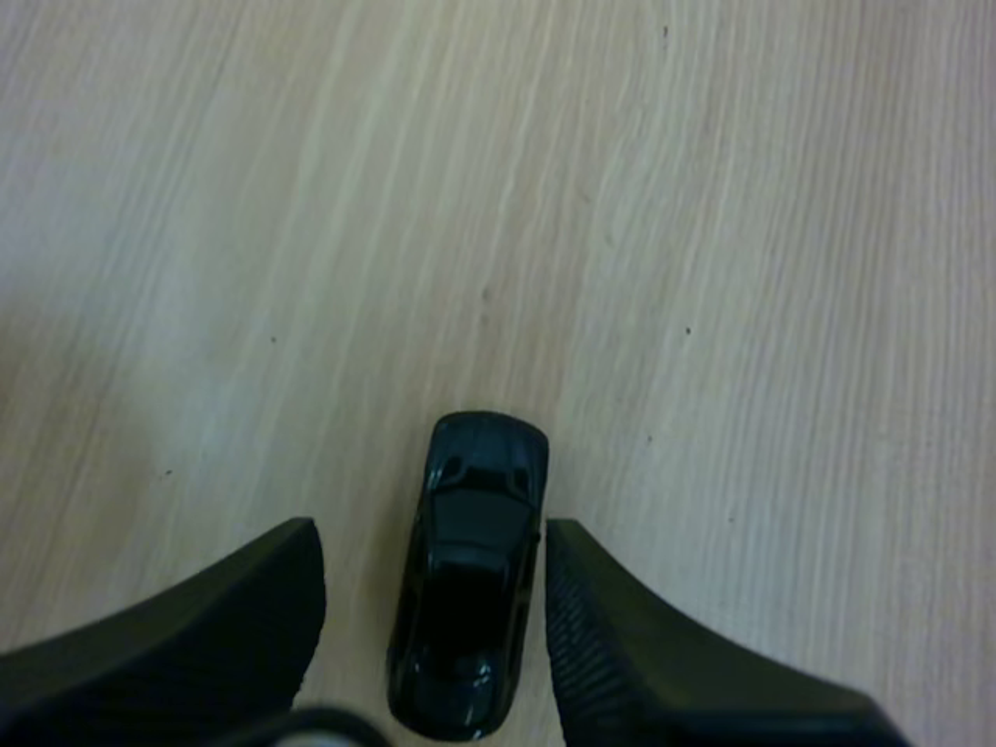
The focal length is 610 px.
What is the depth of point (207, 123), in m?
0.157
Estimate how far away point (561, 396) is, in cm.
15.1
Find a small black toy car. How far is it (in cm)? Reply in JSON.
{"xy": [469, 607], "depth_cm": 12.1}
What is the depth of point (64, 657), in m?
0.069
